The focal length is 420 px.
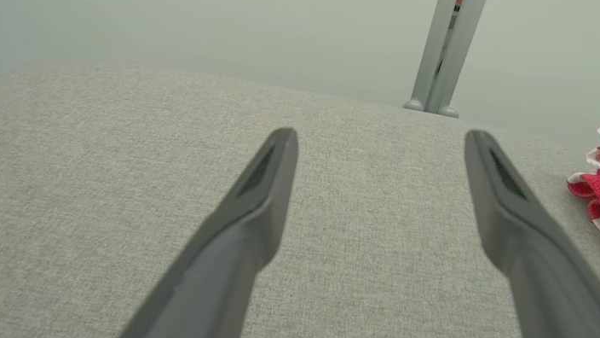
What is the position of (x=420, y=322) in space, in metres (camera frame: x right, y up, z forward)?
(0.066, -0.083, 0.229)

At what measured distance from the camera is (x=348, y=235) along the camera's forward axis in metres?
0.274

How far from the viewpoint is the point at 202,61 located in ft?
2.530

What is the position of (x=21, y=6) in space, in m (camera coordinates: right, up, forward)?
(-0.481, 0.283, 0.757)

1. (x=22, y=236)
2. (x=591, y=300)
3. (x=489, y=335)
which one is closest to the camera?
(x=591, y=300)

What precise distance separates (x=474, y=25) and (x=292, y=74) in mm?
335

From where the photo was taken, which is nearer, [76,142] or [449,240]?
[449,240]

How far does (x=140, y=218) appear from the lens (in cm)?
27.3

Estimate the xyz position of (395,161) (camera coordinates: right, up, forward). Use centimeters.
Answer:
(8.0, 0.6, 34.5)

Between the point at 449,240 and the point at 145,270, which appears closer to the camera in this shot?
the point at 145,270

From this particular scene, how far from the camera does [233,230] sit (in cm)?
7.8

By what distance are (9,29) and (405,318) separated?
0.866 m

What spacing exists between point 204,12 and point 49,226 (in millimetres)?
545

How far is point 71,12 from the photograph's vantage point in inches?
29.58

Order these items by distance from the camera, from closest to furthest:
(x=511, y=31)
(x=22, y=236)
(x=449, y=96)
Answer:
(x=22, y=236)
(x=511, y=31)
(x=449, y=96)

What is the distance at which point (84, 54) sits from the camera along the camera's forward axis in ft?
2.604

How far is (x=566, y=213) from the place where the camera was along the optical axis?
0.311 m

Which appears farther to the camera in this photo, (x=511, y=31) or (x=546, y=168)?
(x=511, y=31)

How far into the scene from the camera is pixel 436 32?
0.680 meters

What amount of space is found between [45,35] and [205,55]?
28.8cm

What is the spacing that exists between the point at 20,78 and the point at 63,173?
172 millimetres

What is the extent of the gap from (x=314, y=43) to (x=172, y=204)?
512 millimetres

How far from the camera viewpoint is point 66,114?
0.361 m
